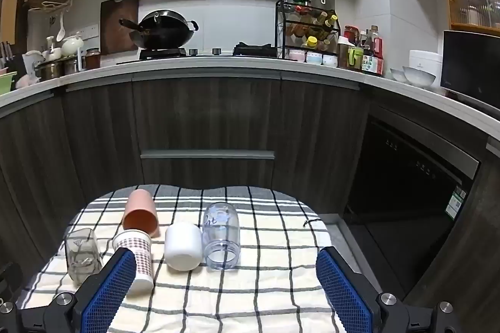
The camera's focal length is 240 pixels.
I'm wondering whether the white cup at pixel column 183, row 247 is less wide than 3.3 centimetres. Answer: no
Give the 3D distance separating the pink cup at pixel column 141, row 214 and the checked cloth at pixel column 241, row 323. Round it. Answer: 27 centimetres
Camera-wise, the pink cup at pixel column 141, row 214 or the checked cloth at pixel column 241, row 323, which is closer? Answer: the checked cloth
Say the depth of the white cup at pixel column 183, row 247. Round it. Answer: 36 centimetres
